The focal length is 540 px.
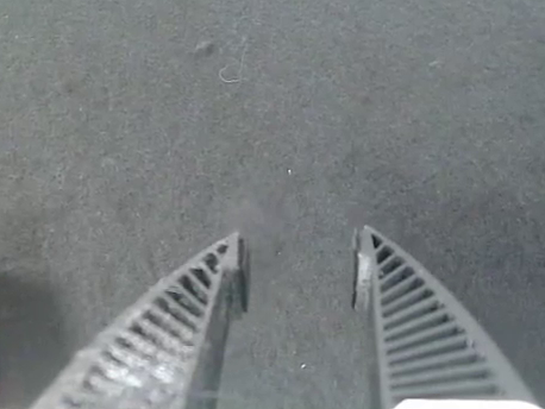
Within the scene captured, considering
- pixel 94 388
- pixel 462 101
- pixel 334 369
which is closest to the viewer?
pixel 94 388

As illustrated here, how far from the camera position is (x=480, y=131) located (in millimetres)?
216

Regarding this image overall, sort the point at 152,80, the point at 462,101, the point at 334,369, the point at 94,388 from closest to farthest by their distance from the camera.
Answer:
the point at 94,388, the point at 334,369, the point at 462,101, the point at 152,80

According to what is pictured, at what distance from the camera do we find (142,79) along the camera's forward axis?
266mm

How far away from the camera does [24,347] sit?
21.7 cm

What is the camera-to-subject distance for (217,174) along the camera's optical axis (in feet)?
0.767

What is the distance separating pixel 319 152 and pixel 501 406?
156mm

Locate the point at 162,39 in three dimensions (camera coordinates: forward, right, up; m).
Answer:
(0.275, -0.056, 0.084)

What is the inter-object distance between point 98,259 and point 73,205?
3.1cm

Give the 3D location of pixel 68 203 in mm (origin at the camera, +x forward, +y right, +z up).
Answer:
(242, -89, 0)

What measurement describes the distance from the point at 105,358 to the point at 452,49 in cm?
20.2

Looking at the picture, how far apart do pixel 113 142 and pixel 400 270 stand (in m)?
0.175

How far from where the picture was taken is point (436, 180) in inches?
8.32

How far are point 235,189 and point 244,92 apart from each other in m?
0.051

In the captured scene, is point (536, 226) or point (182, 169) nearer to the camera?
point (536, 226)

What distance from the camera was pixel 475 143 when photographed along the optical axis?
21.4cm

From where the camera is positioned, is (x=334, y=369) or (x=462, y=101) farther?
(x=462, y=101)

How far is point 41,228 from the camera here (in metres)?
0.240

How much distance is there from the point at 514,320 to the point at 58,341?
169 millimetres

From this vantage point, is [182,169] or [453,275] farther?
[182,169]

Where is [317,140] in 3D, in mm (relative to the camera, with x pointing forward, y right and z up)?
(230, 19, 27)

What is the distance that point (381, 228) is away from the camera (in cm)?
20.8

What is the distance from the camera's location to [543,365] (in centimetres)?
17.7
